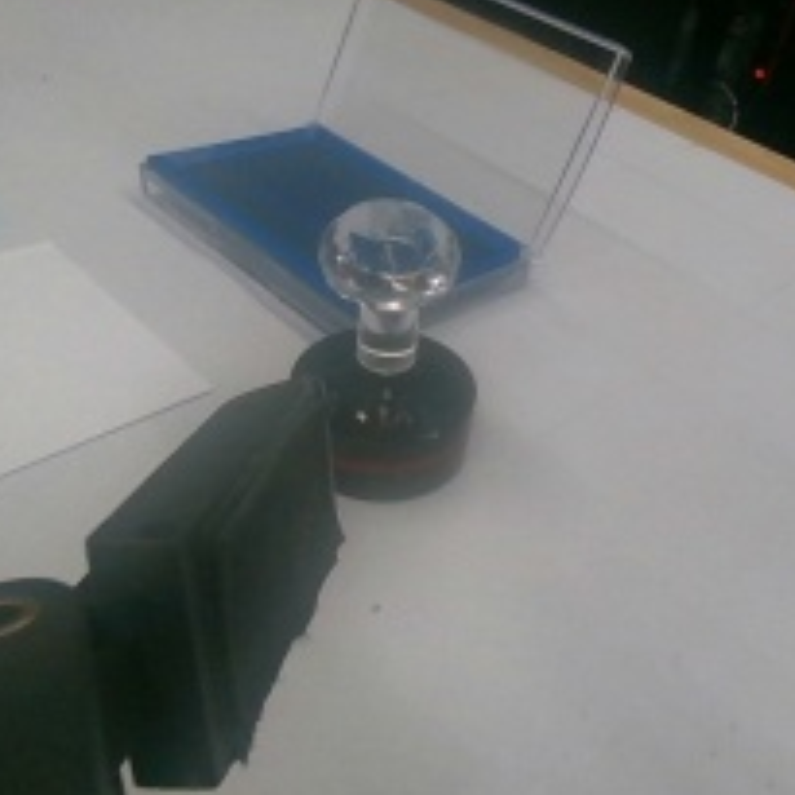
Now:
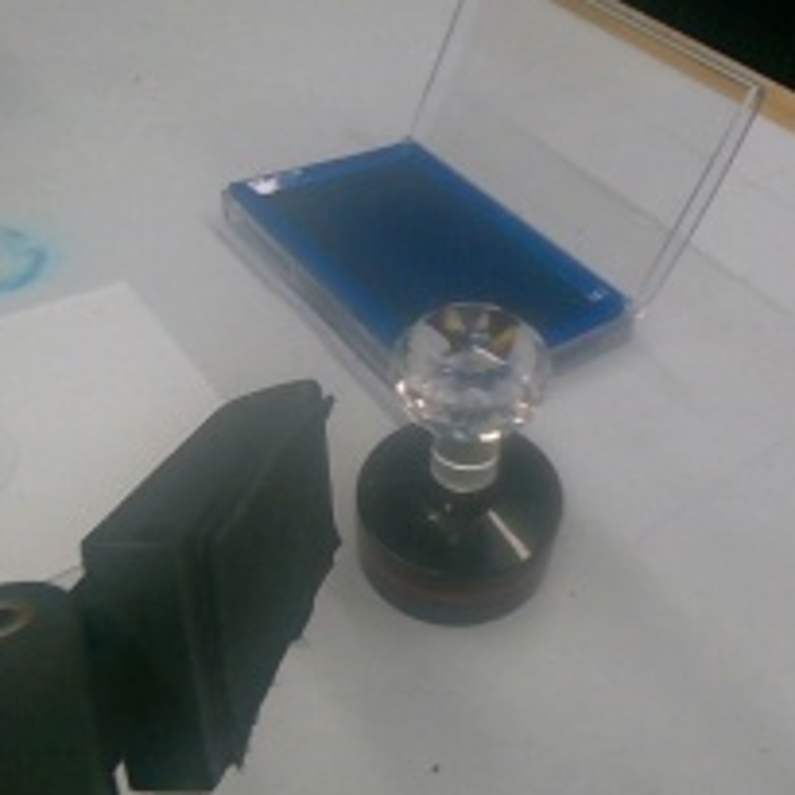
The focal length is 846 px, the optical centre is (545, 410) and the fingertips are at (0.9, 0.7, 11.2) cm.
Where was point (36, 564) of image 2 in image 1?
out of view
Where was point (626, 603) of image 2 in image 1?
[539, 481]
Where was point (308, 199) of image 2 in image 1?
[224, 169]
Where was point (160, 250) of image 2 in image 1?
[82, 217]
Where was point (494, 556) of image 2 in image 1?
[417, 436]
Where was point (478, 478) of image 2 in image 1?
[400, 364]
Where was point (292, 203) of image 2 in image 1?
[209, 172]
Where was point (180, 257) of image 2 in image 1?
[102, 223]
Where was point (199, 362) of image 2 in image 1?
[132, 308]
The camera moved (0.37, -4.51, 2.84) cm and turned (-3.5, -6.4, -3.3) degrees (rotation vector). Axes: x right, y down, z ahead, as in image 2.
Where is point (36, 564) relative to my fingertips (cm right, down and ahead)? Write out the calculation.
Same point in image 1: out of view, so can't triangulate
Estimated depth ≈ 20.6 cm
Right of the camera = (x − centre x) × depth ÷ focal length = (36 − 545) × 20.6 ÷ 846 = -12.4 cm
Down from the camera = (y − centre y) × depth ÷ focal length = (564 − 410) × 20.6 ÷ 846 = 3.7 cm
Offset = (right, down, depth) − fingertips = (-12.4, 3.7, 20.6) − (0.9, 0.7, 11.2) = (-13.3, 3.0, 9.4) cm
Between the fingers? no
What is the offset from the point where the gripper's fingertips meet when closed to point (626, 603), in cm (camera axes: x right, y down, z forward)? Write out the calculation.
Same point in image 1: (539, 481)
Lens distortion: small
With the camera's turn undone = (539, 481) rotated by (3.5, 6.4, 3.3) degrees = (631, 432)
Disparity in y = 432 − 603 = -171 px
Pixels from centre = 432 − 410 = 22 px
Depth = (focal length × move down − pixels from centre × move ahead) ÷ disparity = (846 × (-4.51) − 22 × 2.84) ÷ (-171) = (-3815.46 − 62.48) ÷ (-171) = -3877.94 ÷ (-171) = 22.7 cm
Right of the camera = (x − centre x) × depth ÷ focal length = (626 − 545) × 22.7 ÷ 846 = 2.2 cm
Down from the camera = (y − centre y) × depth ÷ focal length = (603 − 410) × 22.7 ÷ 846 = 5.2 cm
Offset = (right, down, depth) − fingertips = (2.2, 5.2, 22.7) − (0.9, 0.7, 11.2) = (1.3, 4.5, 11.5) cm
Between the fingers? no
